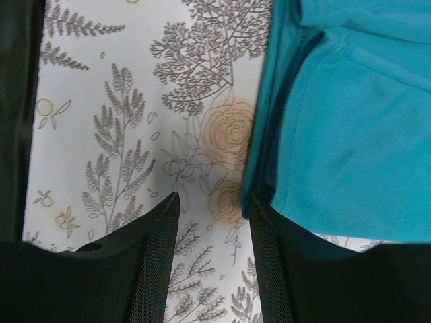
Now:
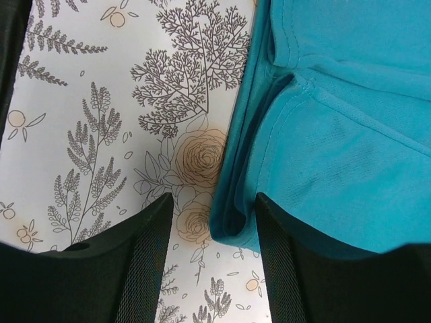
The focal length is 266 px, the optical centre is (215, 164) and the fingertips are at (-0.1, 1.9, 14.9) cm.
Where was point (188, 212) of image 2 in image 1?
[220, 191]
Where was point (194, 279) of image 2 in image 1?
[231, 260]
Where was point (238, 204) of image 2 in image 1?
[269, 181]
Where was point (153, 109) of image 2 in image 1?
[176, 86]
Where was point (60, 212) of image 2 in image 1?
[94, 197]
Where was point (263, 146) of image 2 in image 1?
[294, 116]
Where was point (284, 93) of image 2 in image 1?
[314, 54]
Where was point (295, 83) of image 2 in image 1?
[327, 41]
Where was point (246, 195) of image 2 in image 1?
[278, 170]
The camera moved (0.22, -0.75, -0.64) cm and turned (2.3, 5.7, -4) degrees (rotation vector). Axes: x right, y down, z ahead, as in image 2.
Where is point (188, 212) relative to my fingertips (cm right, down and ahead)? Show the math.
In image 1: (220, 191)
Lens distortion: small
With the camera's turn undone = (220, 191) rotated by (-2.3, -5.7, 4) degrees = (191, 201)
Disparity in y = 201 − 212 = -11 px
Pixels from centre = 201 − 164 = 37 px
Depth = (focal length × move down − pixels from centre × move ahead) / disparity = (266 × (-0.75) − 37 × (-0.64)) / (-11) = (-199.5 − (-23.68)) / (-11) = -175.82 / (-11) = 16.0 cm
Right of the camera = (x − centre x) × depth / focal length = (188 − 215) × 16.0 / 266 = -1.6 cm
Down from the camera = (y − centre y) × depth / focal length = (212 − 164) × 16.0 / 266 = 2.9 cm
Offset = (right, down, depth) − fingertips = (-1.6, 2.9, 16.0) − (-0.1, 1.9, 14.9) = (-1.5, 1.0, 1.1) cm
Between the fingers? maybe
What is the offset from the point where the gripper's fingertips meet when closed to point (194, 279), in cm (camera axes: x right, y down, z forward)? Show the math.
In image 1: (231, 260)
Lens distortion: small
With the camera's turn undone = (231, 260) rotated by (-2.3, -5.7, 4) degrees = (197, 272)
Disparity in y = 272 − 279 = -7 px, too small to triangulate
Depth by eye ≈ 17.8 cm
Right of the camera = (x − centre x) × depth / focal length = (194 − 215) × 17.8 / 266 = -1.4 cm
Down from the camera = (y − centre y) × depth / focal length = (279 − 164) × 17.8 / 266 = 7.7 cm
Offset = (right, down, depth) − fingertips = (-1.4, 7.7, 17.8) − (-0.1, 1.9, 14.9) = (-1.3, 5.8, 2.9) cm
Between the fingers? no
